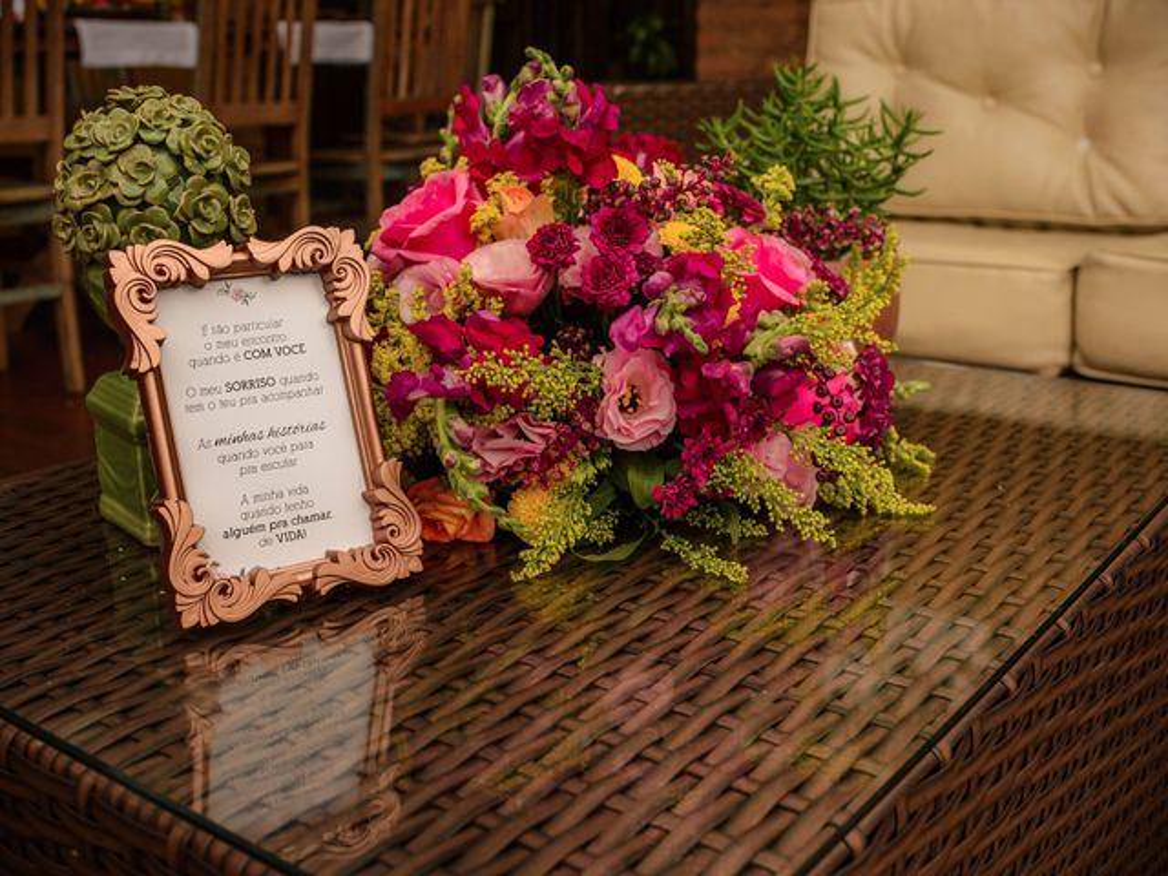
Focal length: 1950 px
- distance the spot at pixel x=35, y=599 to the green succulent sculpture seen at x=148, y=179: 0.24 meters
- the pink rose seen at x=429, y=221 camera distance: 1.14 meters
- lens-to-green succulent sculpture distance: 1.09 meters
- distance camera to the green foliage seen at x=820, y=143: 1.42 meters
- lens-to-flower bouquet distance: 1.09 meters
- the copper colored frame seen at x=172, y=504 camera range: 1.01 meters
